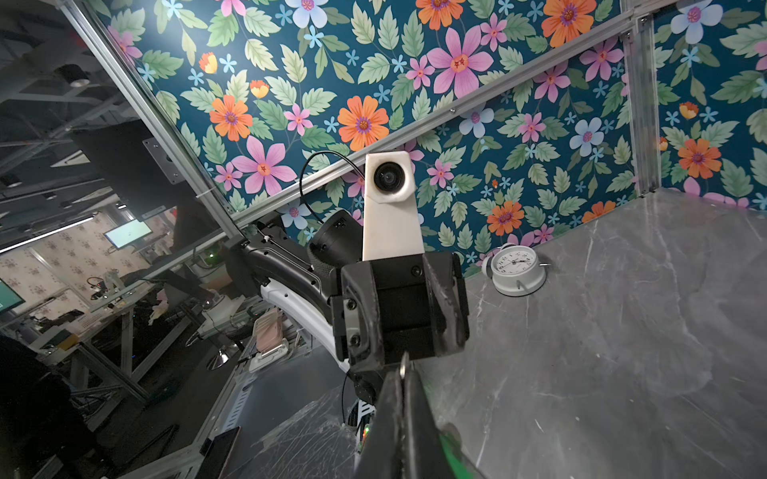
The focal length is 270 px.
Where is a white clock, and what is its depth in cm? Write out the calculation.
Pixel: (515, 270)
Endpoints: (498, 248), (533, 292)
Size in pixels = sqrt((533 - 498)**2 + (292 - 248)**2) = 56 px
Real size ~ 12.5 cm
Distance = focal length * real size / size in pixels = 270 * 12.5 / 56 = 60.3 cm
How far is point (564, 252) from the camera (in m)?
0.643
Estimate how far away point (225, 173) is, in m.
0.640
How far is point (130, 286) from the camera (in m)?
0.692
